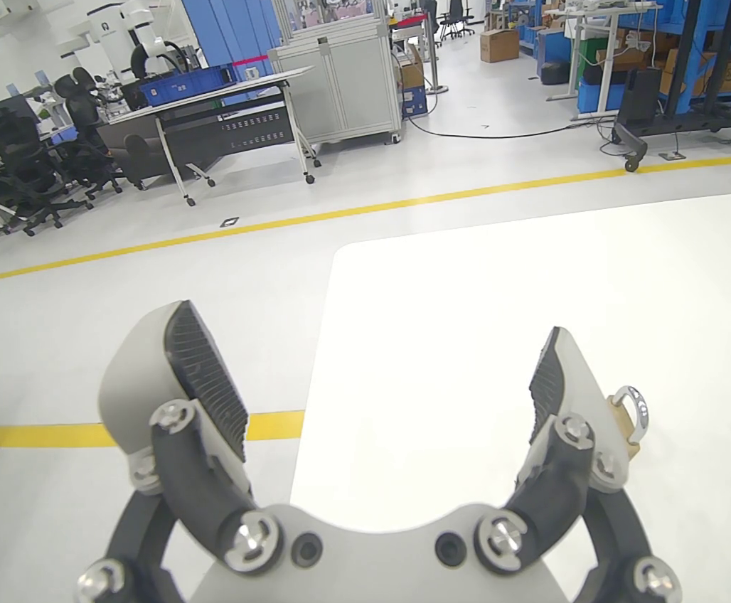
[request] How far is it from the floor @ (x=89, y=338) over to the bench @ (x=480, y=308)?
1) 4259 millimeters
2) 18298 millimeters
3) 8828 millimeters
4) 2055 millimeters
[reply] 4)
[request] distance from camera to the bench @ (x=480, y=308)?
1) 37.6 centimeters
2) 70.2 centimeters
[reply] 1)
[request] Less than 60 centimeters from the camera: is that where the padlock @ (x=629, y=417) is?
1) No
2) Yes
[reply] 2)
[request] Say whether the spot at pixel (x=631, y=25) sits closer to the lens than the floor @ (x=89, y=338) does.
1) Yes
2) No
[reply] 2)
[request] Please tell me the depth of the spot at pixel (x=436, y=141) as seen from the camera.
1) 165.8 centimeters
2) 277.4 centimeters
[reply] 2)
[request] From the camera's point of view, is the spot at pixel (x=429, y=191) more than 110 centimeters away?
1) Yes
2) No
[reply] 1)
